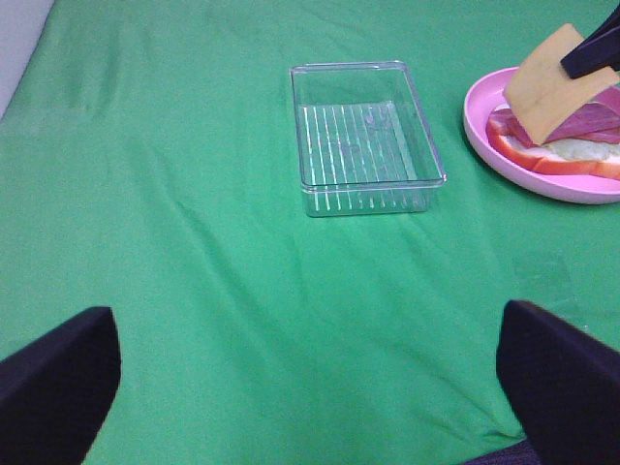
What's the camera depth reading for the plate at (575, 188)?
45.2 centimetres

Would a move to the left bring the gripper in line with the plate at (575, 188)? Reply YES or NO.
NO

